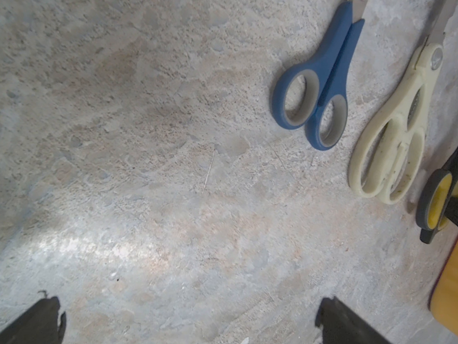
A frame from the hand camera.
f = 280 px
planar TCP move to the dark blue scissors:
Right 7.8 cm, then up 5.4 cm.
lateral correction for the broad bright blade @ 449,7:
Right 19.3 cm.
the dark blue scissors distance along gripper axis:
10.3 cm.
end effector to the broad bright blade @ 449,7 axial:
17.0 cm.
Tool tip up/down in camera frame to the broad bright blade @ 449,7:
Up.
